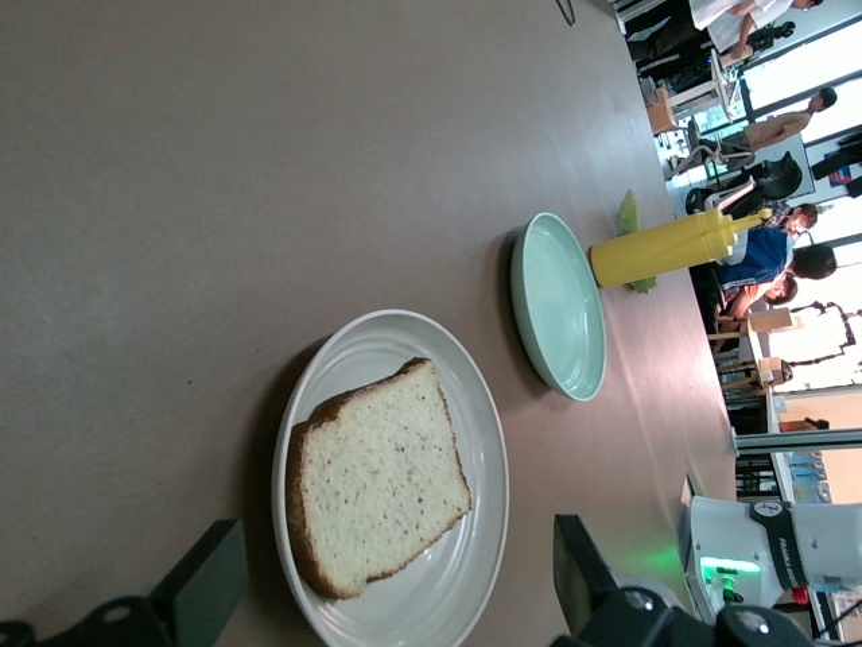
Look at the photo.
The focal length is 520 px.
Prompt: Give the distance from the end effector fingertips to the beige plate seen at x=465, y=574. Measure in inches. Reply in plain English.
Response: Distance is 8.3 inches.

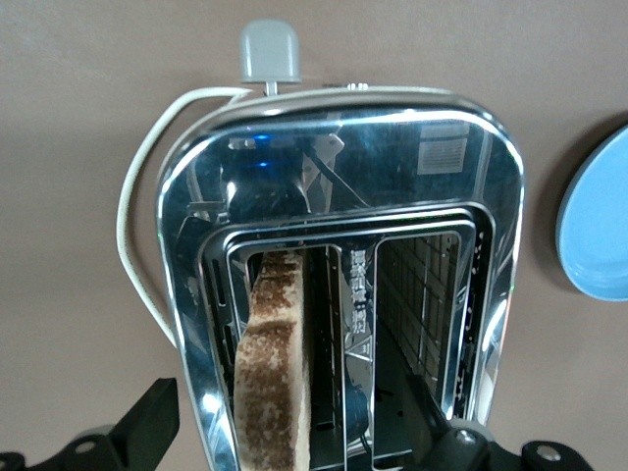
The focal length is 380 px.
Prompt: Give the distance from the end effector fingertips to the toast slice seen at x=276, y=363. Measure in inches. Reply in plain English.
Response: Distance is 1.7 inches.

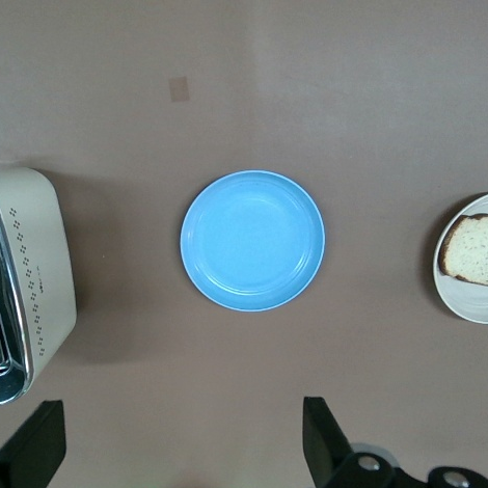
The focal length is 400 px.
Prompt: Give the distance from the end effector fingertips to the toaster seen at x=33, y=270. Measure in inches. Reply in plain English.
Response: Distance is 13.2 inches.

